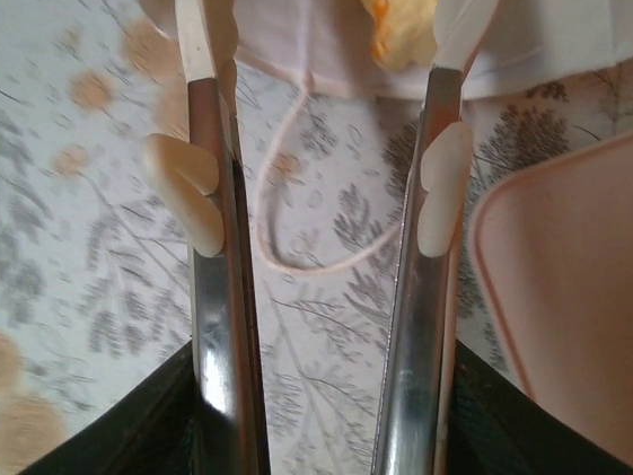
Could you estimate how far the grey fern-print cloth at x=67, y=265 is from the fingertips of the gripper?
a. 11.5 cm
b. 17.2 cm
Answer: b.
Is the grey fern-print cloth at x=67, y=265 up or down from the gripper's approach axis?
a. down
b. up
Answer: a.
